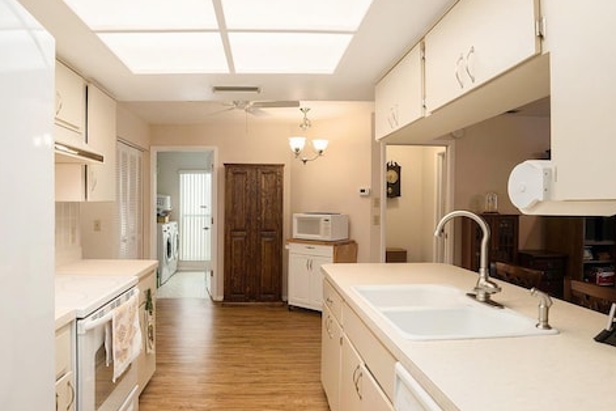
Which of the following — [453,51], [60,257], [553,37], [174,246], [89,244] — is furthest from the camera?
[174,246]

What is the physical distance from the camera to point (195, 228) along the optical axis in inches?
290

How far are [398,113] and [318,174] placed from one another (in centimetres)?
278

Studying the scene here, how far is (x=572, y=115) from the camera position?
97 centimetres

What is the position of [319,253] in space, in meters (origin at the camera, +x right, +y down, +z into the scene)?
(0.11, 0.56, 4.46)

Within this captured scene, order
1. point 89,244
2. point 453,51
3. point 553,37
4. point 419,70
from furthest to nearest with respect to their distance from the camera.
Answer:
point 89,244 → point 419,70 → point 453,51 → point 553,37

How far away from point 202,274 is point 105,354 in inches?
211

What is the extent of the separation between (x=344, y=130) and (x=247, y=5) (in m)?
3.22

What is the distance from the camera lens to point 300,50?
83.1 inches

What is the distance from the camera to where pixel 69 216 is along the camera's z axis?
255cm

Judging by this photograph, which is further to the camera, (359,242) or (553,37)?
(359,242)

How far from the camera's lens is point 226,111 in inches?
161

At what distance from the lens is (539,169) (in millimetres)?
1050

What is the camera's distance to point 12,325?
0.76m

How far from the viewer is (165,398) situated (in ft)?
7.97

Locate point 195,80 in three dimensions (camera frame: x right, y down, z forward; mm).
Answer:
(-743, -816, 2399)

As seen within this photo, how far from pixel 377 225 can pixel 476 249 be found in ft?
3.38

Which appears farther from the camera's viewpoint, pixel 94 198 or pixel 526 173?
pixel 94 198

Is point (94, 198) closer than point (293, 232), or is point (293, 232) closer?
point (94, 198)

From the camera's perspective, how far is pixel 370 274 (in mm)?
2270

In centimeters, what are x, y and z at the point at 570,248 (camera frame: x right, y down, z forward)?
(262, 43, 413)

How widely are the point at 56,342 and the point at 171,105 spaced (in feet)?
10.3

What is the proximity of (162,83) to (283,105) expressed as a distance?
4.00 ft
